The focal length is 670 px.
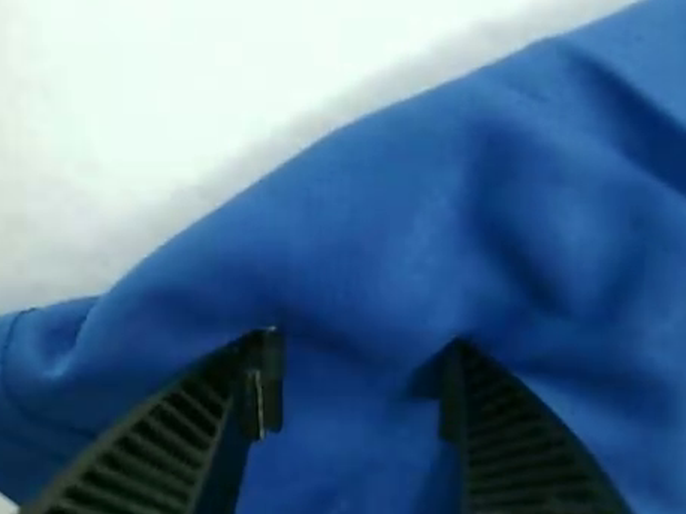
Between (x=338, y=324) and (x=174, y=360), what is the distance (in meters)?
0.030

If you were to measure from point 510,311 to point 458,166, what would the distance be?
0.031 m

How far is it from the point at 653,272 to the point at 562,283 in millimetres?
16

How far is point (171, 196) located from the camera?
11.0 cm

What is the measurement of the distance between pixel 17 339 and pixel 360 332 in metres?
0.061

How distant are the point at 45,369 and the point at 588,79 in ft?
0.343

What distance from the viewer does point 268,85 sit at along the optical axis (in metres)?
0.104

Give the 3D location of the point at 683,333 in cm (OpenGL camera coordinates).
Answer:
(6.3, -1.4, -12.9)

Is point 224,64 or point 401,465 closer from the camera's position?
point 224,64

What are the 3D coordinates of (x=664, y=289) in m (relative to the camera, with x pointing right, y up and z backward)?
(0.058, -0.006, -0.126)

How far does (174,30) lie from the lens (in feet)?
0.332

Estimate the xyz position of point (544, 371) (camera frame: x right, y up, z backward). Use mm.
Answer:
(39, -22, -132)

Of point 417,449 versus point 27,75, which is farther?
point 417,449

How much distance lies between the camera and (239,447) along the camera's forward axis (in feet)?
0.374

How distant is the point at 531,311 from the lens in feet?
0.422

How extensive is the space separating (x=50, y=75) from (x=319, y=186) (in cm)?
4.5

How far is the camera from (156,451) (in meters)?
0.094

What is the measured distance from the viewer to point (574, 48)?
4.36 inches

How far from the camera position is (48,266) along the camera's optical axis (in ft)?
0.372

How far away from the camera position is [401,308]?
0.122 metres

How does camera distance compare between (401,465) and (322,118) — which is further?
(401,465)
